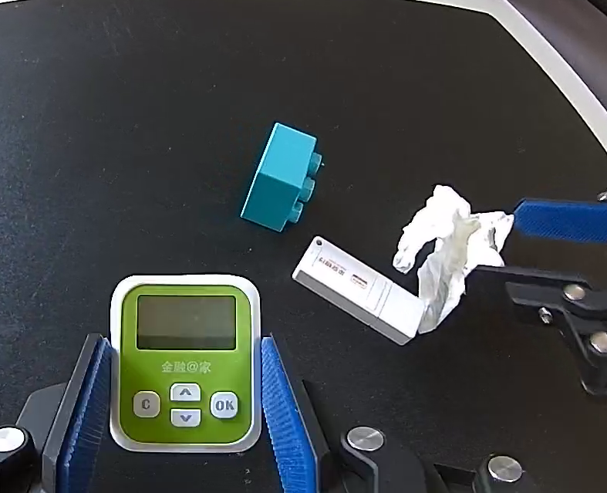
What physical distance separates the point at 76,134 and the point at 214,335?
139 mm

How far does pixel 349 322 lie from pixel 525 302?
7.3cm

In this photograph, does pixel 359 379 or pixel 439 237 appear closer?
pixel 359 379

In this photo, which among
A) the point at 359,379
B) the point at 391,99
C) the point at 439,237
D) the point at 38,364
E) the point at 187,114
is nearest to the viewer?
the point at 38,364

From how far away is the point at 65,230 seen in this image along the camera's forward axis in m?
0.173

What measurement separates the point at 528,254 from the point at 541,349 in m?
0.057

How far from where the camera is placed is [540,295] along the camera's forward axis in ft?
0.496

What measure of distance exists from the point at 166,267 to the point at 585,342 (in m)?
0.154

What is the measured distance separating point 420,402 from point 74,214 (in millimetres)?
163

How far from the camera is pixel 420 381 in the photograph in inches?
7.49

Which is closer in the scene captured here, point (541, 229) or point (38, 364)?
point (38, 364)

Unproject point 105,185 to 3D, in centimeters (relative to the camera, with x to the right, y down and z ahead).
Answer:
(-8.5, -2.7, 19.1)

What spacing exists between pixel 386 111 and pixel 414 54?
88 mm

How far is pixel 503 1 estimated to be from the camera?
1.623ft

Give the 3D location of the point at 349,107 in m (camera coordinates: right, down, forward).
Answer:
(0.029, -0.080, 0.269)

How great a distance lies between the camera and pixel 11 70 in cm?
21.0

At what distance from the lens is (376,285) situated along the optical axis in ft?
0.641

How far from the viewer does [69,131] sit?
0.200 metres

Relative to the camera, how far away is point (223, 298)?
122mm

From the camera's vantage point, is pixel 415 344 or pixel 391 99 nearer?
pixel 415 344

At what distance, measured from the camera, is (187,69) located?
0.809 ft

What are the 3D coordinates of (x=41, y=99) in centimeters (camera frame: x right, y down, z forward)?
(-13.0, -7.6, 20.6)

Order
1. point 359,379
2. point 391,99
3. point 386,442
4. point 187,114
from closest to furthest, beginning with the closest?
point 386,442, point 359,379, point 187,114, point 391,99
